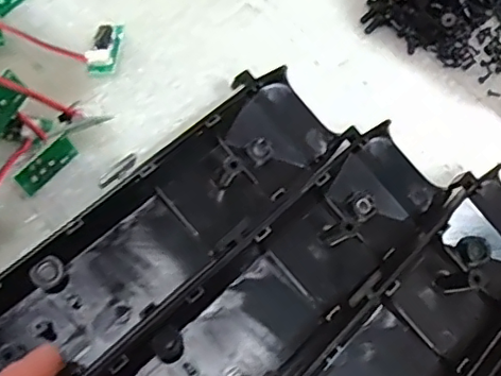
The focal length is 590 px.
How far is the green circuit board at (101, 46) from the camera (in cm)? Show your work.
Endpoints: (109, 24), (96, 74)
True size ≈ 2.6 cm
Apparent size = √((109 - 96)² + (74 - 24)²) = 52 px
Depth = focal length · true size / apparent size = 590 · 2.6 / 52 = 29.5 cm
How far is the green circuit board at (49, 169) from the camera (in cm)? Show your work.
Endpoints: (20, 187), (71, 141)
True size ≈ 3.1 cm
Apparent size = √((71 - 20)² + (187 - 141)²) = 69 px
Depth = focal length · true size / apparent size = 590 · 3.1 / 69 = 26.5 cm
